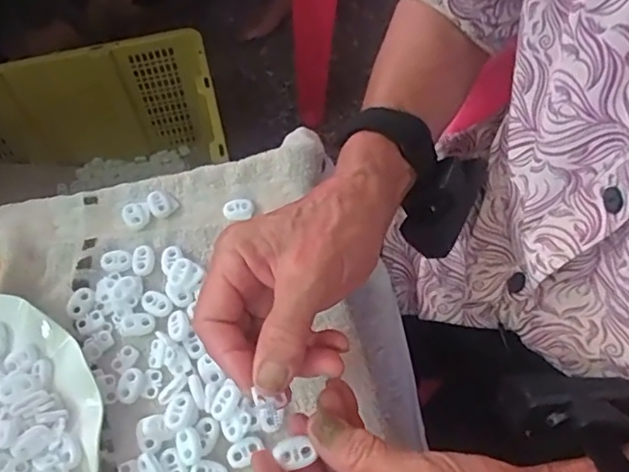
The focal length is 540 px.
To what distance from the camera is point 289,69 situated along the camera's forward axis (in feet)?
3.73

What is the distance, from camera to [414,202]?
1.146 ft

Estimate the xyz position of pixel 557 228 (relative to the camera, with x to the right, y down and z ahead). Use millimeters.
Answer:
(140, -4, 330)

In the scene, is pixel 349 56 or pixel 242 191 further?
pixel 349 56

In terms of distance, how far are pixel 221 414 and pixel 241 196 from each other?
0.530ft

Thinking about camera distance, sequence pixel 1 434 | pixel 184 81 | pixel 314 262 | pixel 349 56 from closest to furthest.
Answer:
pixel 314 262 < pixel 1 434 < pixel 184 81 < pixel 349 56

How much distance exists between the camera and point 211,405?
32.3 cm

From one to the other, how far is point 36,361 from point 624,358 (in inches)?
14.60

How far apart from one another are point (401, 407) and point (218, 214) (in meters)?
0.20

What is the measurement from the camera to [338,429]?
0.27 metres

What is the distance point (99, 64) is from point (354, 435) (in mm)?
758

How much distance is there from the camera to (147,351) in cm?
34.8

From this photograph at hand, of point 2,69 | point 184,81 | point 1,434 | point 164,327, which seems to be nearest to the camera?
point 1,434

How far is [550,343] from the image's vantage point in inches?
14.63

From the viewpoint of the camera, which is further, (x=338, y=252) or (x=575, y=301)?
(x=575, y=301)

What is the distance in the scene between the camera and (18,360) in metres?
0.32

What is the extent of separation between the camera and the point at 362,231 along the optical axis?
10.98 inches

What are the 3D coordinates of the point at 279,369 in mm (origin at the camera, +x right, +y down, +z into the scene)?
(-18, 65, 259)

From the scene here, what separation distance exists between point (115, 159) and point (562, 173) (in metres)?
0.86

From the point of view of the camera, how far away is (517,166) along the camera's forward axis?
371 millimetres

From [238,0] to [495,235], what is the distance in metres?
1.01

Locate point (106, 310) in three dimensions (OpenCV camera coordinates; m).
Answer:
(-0.142, 0.051, 0.358)

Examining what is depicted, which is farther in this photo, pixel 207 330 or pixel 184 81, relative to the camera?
pixel 184 81
